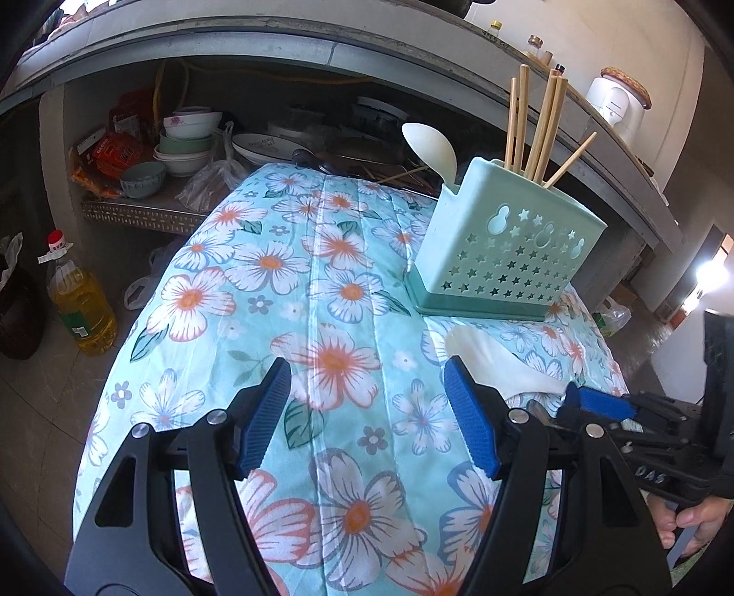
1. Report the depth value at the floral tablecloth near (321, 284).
Roughly 22.1 centimetres from the viewpoint.
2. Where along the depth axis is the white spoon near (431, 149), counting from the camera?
The camera is 20.8 centimetres from the white spoon near (431, 149).
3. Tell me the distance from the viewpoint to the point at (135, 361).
12.4 centimetres from the camera.
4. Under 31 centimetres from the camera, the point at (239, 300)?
yes
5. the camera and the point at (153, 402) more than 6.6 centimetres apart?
yes
